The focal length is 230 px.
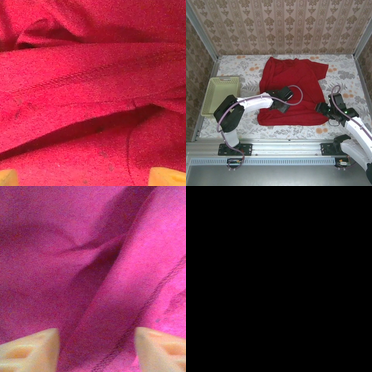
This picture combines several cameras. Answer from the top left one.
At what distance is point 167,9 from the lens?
0.154 m

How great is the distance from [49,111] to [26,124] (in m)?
0.024

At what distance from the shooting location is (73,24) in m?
0.174

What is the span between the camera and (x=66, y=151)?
0.547ft

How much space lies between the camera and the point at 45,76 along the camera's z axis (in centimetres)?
16.0

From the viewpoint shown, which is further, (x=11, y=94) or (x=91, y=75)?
(x=11, y=94)

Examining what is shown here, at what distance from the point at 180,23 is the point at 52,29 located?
96 mm

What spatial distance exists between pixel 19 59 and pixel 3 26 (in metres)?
0.056

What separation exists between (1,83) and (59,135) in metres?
0.061

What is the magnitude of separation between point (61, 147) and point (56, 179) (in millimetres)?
24

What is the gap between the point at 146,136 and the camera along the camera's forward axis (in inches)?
5.89

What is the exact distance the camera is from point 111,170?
0.502 feet

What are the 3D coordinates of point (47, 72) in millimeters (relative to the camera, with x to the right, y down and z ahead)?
(-32, -14, 160)

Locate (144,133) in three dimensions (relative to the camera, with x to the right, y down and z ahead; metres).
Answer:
(0.032, 0.026, 0.151)

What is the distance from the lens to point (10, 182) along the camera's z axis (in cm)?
8.4

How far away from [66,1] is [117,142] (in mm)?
112

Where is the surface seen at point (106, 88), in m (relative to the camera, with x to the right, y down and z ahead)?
(0.009, -0.003, 0.154)

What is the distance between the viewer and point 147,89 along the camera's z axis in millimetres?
146

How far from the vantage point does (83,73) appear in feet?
0.507
